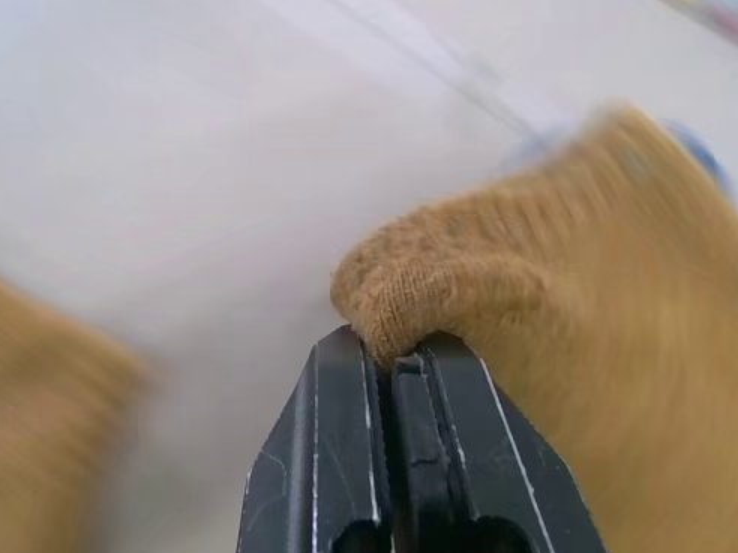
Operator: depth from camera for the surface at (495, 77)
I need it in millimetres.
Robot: 275
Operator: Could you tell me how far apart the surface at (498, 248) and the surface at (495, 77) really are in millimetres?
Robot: 199
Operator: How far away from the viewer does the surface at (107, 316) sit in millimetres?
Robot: 143
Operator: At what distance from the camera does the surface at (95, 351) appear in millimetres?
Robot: 135
